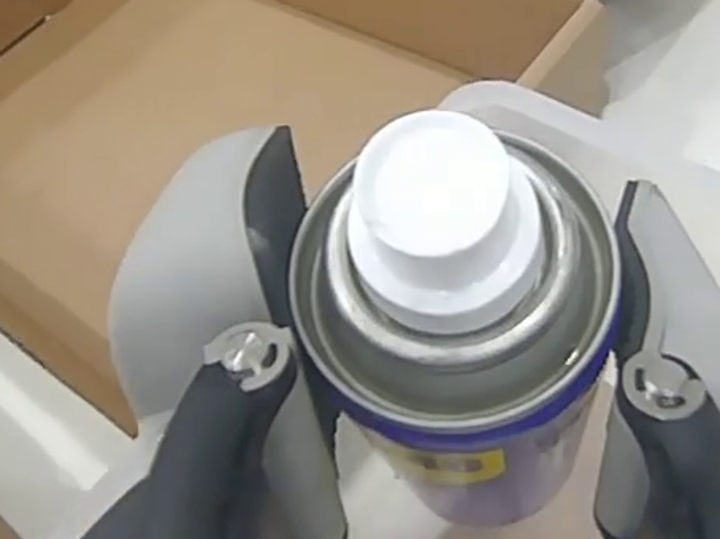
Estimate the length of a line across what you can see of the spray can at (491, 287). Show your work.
Actual size ≈ 4.5 cm
Edges: (356, 423), (591, 189)
Size in the image = √((591 - 356)² + (423 - 189)²) = 332 px
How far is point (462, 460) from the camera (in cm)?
10.7
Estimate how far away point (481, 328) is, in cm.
9.7
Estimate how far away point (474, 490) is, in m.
0.126
